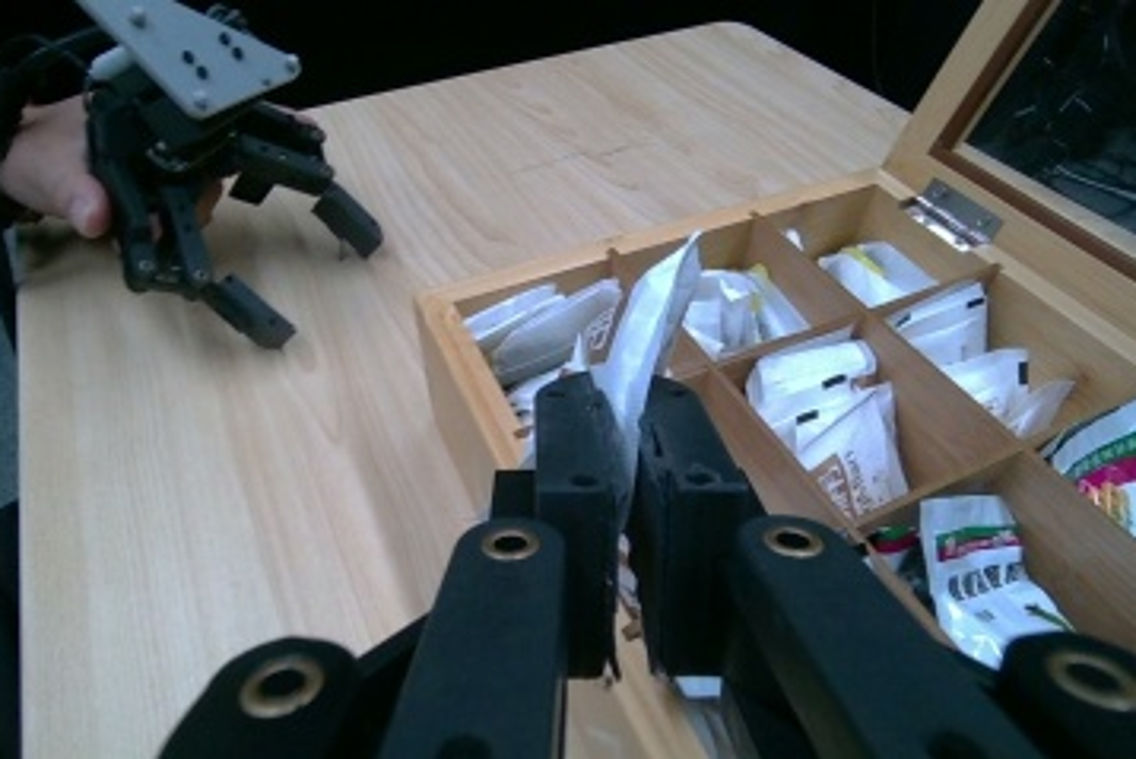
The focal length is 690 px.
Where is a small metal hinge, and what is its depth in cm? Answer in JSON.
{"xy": [940, 208], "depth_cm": 30.2}
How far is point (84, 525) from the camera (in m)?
0.28
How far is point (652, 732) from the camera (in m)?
0.16
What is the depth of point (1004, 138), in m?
0.29
